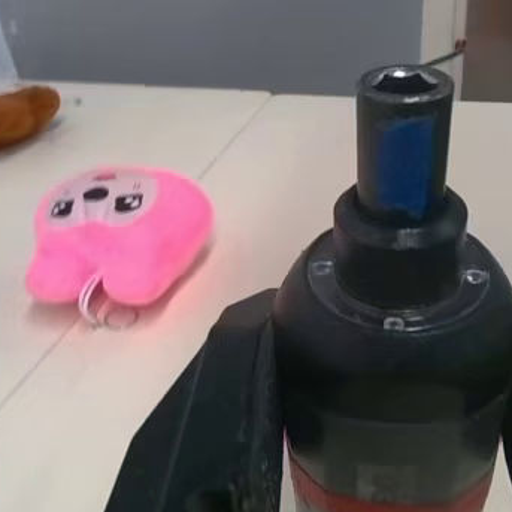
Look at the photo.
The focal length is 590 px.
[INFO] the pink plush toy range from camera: 0.289 meters
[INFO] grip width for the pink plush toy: 0.085 meters
